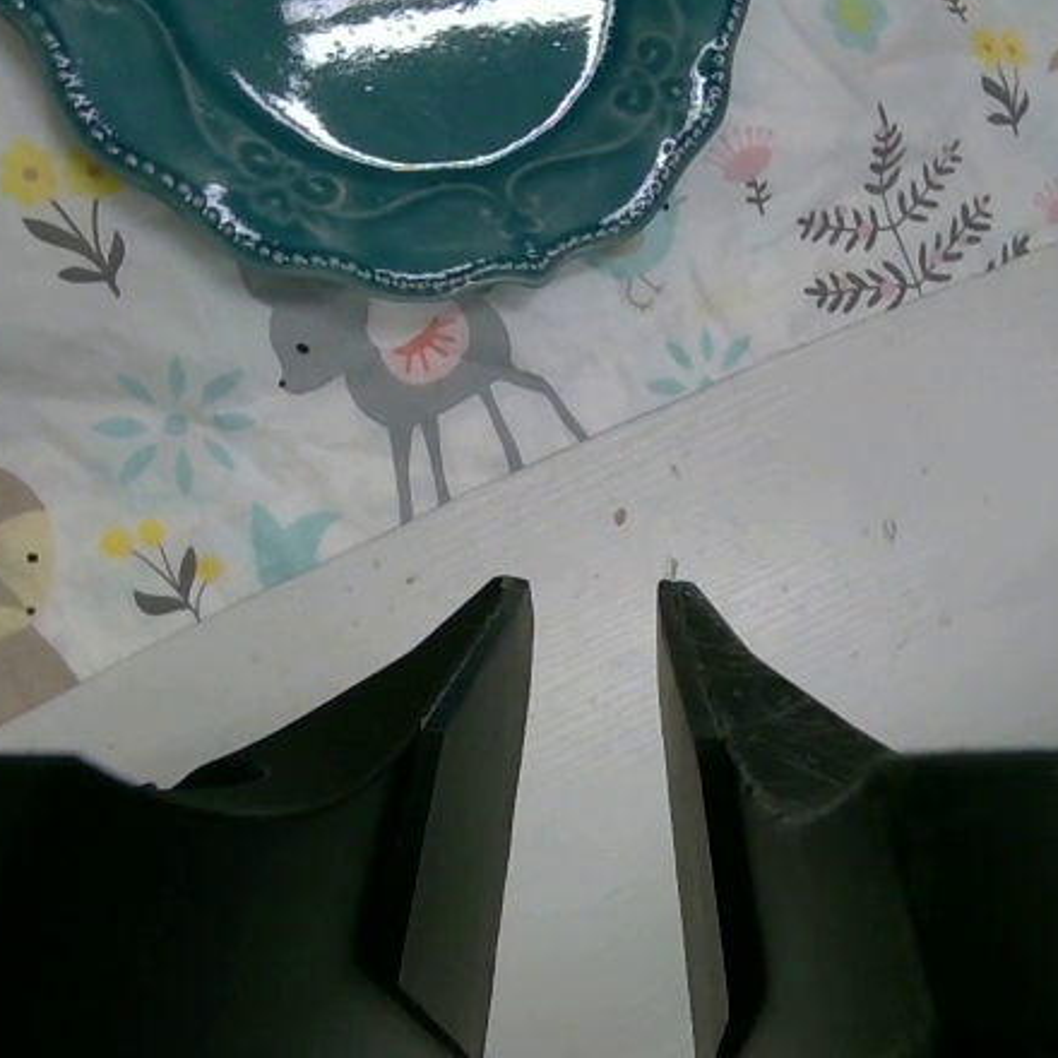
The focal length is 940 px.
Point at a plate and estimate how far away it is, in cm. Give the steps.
Pixel: (402, 73)
Opposite edges: (61, 99), (724, 99)
Size in the image = 724 - 61 = 663 px
True size ~ 17.8 cm
Depth = focal length * true size / size in the image = 940 * 17.8 / 663 = 25.2 cm
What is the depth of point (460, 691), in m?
0.096
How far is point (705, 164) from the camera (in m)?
0.304
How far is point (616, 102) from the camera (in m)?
0.282
